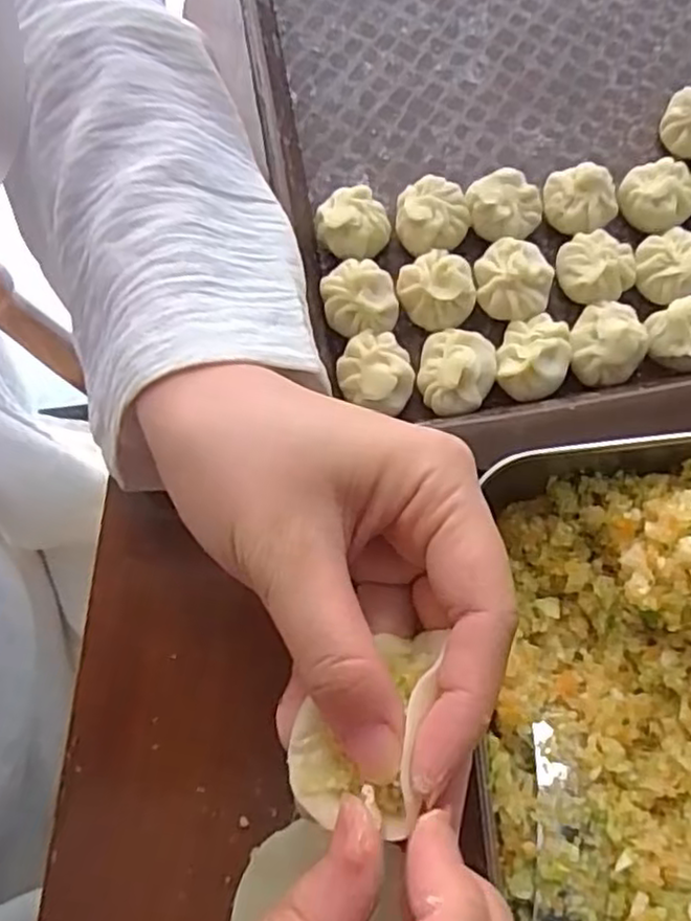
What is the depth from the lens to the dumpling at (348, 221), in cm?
29.4
